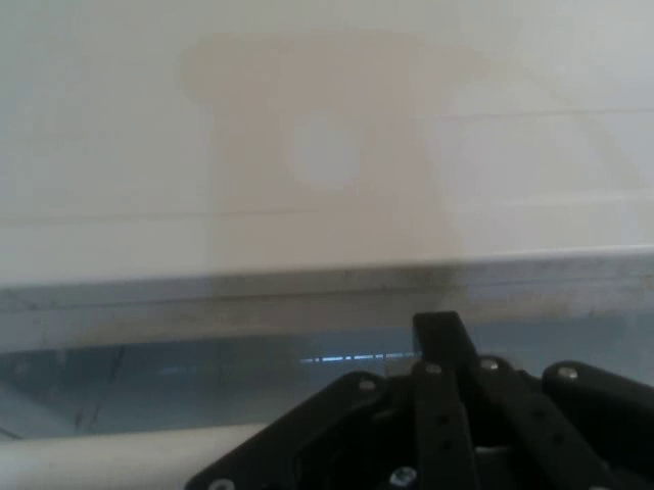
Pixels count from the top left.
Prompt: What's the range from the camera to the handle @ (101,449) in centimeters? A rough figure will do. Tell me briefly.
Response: I'd say 18 centimeters.

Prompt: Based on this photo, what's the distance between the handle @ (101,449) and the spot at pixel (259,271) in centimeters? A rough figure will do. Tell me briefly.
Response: approx 7 centimeters

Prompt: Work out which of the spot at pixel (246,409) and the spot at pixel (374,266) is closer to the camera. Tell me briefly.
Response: The spot at pixel (374,266), by the look of it.

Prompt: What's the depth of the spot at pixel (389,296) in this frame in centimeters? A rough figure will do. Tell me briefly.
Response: 21 centimeters or so.

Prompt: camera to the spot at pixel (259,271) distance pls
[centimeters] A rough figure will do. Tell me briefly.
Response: It's roughly 19 centimeters from the lens.

